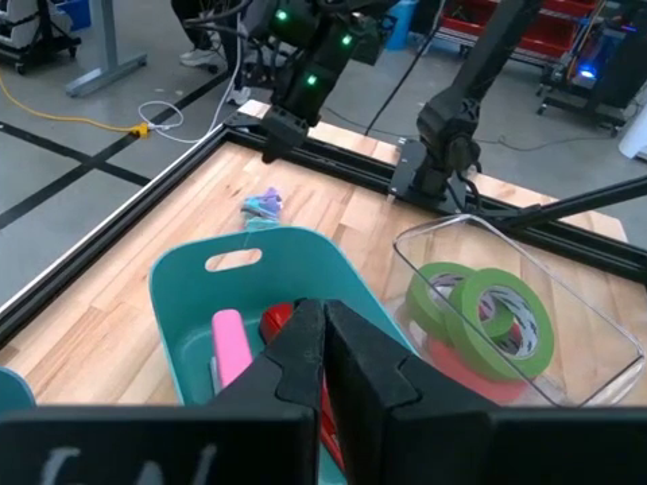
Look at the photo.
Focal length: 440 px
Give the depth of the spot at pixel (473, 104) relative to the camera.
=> 25.5 in.
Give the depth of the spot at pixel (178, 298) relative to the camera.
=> 16.5 in.
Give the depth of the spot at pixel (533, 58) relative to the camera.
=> 163.9 in.
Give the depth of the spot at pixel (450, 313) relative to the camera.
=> 18.7 in.
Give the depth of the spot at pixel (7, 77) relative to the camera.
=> 96.6 in.
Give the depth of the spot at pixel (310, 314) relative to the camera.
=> 3.8 in.
